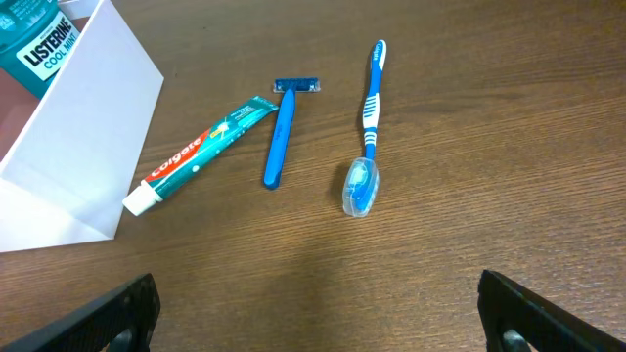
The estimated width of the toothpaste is 22 millimeters.
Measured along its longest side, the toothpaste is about 143 millimeters.
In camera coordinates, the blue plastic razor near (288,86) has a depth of 295 millimeters.
